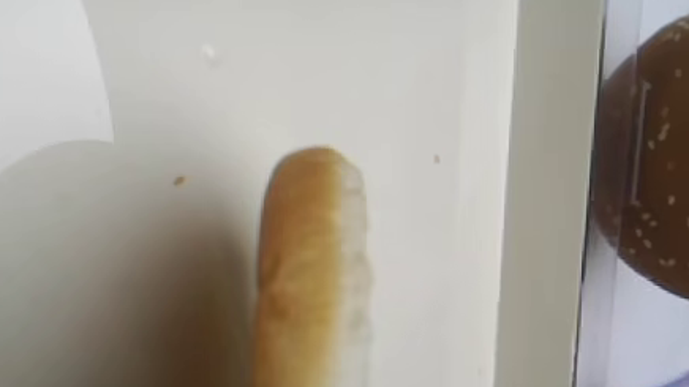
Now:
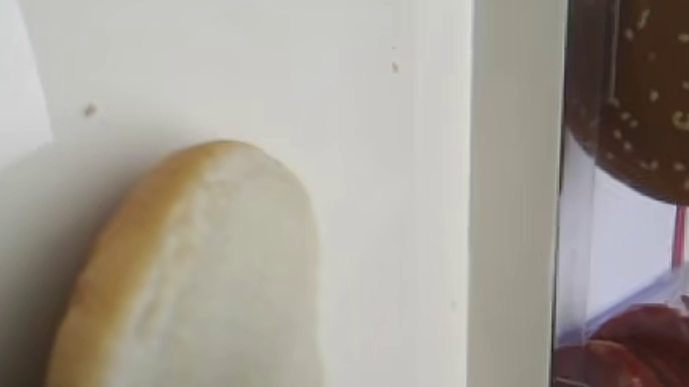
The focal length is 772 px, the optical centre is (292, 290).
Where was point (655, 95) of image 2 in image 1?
[672, 200]
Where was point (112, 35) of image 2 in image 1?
[201, 120]
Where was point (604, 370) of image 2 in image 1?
out of view
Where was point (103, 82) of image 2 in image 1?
[190, 157]
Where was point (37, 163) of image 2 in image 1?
[131, 218]
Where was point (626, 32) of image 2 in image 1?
[648, 142]
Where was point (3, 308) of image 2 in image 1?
[91, 334]
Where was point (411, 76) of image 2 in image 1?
[451, 168]
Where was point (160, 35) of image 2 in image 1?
[239, 122]
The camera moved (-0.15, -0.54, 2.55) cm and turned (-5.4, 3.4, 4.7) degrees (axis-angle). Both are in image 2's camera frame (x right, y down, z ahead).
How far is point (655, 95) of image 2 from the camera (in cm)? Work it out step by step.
In image 1: (672, 200)
Lens distortion: small
With the camera's turn undone = (672, 200) rotated by (5.4, -3.4, -4.7) degrees = (611, 100)
Shift in x = 611 − 655 = -44 px
Pixels from centre = 611 − 292 = 319 px
Depth = (focal length × move right − pixels from centre × move ahead) ÷ shift = (772 × (-0.15) − 319 × 2.55) ÷ (-44) = (-115.8 − 813.45) ÷ (-44) = -929.25 ÷ (-44) = 21.1 cm
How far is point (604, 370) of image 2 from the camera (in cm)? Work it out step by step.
In image 1: out of view, so can't triangulate
Depth by eye ≈ 24.3 cm
